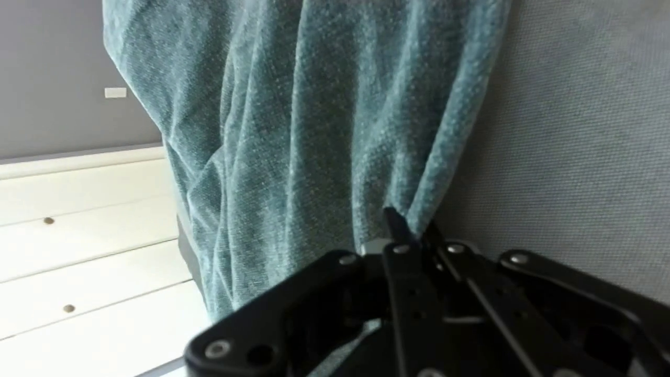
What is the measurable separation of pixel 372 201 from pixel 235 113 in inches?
5.63

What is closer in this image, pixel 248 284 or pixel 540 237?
pixel 540 237

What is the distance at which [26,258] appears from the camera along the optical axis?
235.4cm

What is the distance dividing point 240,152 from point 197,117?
12.5cm

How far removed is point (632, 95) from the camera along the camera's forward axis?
0.514 feet

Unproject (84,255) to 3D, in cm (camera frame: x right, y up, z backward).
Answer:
(-164.1, -42.0, -249.5)

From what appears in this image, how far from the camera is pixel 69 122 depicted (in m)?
2.567

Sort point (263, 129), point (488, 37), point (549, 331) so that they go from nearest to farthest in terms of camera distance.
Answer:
1. point (549, 331)
2. point (488, 37)
3. point (263, 129)

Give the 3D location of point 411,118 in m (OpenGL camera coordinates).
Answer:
(0.032, 0.031, -0.165)

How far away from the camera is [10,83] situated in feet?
7.244

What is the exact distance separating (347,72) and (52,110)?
115.35 inches

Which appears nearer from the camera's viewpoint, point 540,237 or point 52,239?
point 540,237

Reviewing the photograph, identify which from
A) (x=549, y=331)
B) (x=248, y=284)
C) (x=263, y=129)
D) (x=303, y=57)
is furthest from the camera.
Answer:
(x=248, y=284)

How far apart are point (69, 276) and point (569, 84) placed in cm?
290.9

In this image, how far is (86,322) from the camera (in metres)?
2.319

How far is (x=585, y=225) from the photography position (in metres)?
0.158

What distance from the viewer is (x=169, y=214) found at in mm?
2870

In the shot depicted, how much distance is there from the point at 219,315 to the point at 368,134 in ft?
1.049

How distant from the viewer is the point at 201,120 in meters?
0.357

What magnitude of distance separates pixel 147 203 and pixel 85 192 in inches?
15.62

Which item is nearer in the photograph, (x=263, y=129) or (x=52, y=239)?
(x=263, y=129)

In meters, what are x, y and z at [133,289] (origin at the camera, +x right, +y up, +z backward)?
(-1.332, -0.652, -2.521)

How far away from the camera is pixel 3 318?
7.149 feet
